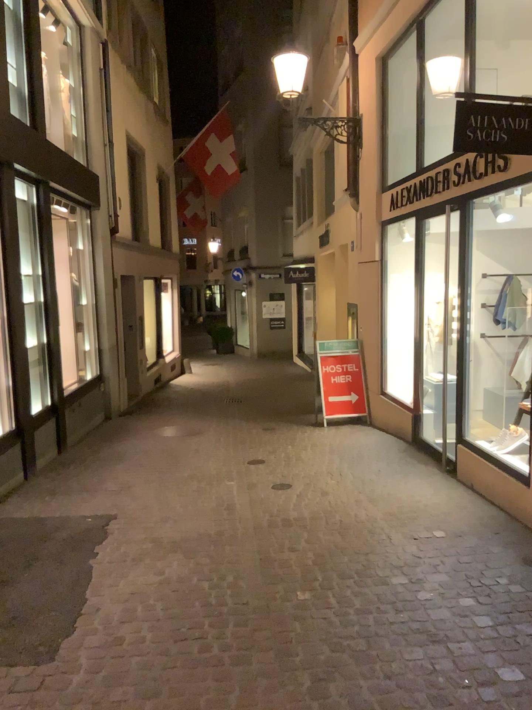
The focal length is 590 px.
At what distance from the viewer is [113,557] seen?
3.81 m

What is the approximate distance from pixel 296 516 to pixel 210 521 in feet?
2.15

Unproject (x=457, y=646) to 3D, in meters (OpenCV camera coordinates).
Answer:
(0.89, 1.37, 2.72)

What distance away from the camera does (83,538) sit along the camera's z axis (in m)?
4.16

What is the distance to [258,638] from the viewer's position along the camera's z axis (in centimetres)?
286

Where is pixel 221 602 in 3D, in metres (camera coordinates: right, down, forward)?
(-0.23, 1.38, 3.21)

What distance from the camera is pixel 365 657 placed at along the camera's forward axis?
2.67 metres

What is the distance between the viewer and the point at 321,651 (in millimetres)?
2729

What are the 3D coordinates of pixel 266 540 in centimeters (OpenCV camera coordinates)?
(1, 133, 406)

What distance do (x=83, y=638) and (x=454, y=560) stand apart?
85.8 inches

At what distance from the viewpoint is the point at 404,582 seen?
3.36 metres

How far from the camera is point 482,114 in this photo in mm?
3500

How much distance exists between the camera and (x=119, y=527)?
4344mm

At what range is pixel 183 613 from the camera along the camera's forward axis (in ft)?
10.2
